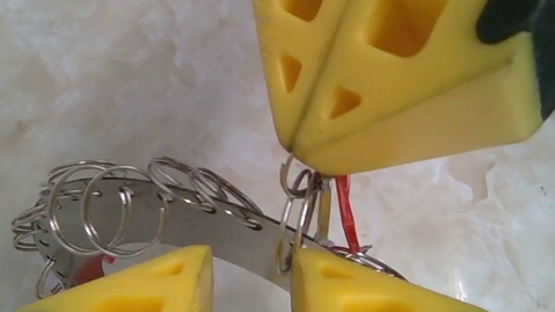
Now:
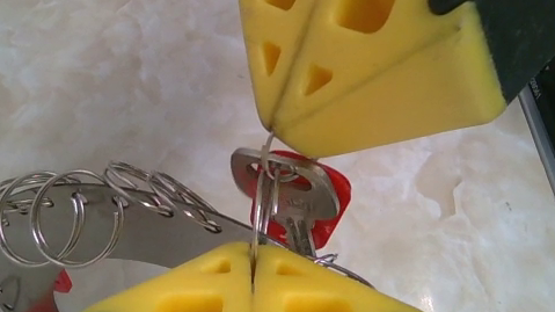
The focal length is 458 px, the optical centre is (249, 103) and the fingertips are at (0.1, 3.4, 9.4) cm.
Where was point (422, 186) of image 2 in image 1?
[454, 169]
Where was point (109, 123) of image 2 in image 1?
[146, 108]
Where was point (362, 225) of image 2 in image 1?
[392, 207]
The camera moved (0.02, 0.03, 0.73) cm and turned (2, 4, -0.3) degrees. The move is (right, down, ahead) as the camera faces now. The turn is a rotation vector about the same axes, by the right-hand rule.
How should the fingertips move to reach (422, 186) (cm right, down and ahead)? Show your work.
In image 1: (454, 169)
Lens distortion: small
Corrected for the turn = (454, 169) rotated by (-2, -4, 0.3) degrees = (417, 184)
Disparity in x = 417 − 422 = -5 px, too small to triangulate
Depth by eye ≈ 27.9 cm
Right of the camera = (x − centre x) × depth / focal length = (422 − 249) × 27.9 / 458 = 10.5 cm
Down from the camera = (y − centre y) × depth / focal length = (186 − 103) × 27.9 / 458 = 5.1 cm
Offset = (right, down, depth) − fingertips = (10.5, 5.1, 27.9) − (0.1, 3.4, 9.4) = (10.4, 1.7, 18.5) cm
If I closed now, would that point be between the fingertips? no
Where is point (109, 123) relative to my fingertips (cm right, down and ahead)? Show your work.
In image 1: (146, 108)
Lens distortion: small
Corrected for the turn = (146, 108) rotated by (-2, -4, 0.3) degrees = (112, 124)
Disparity in x = 112 − 109 = 3 px, too small to triangulate
Depth by eye ≈ 29.4 cm
Right of the camera = (x − centre x) × depth / focal length = (109 − 249) × 29.4 / 458 = -9.0 cm
Down from the camera = (y − centre y) × depth / focal length = (123 − 103) × 29.4 / 458 = 1.3 cm
Offset = (right, down, depth) − fingertips = (-9.0, 1.3, 29.4) − (0.1, 3.4, 9.4) = (-9.1, -2.1, 20.0) cm
If I closed now, would that point be between the fingertips? no
